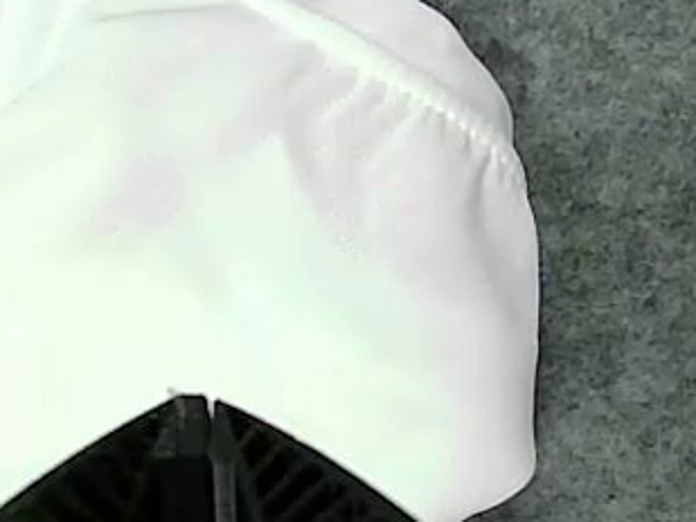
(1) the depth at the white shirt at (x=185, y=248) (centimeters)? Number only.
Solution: 20.4
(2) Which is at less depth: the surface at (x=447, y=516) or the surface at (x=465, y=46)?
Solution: surface at (x=447, y=516)
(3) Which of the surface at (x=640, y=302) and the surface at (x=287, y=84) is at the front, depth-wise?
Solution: surface at (x=287, y=84)
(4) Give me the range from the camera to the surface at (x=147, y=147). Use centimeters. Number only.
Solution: 21.0
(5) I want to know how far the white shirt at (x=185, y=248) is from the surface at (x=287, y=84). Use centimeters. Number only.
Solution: 4.2
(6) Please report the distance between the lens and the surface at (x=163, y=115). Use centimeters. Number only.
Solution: 21.2
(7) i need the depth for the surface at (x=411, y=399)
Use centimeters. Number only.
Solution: 20.1
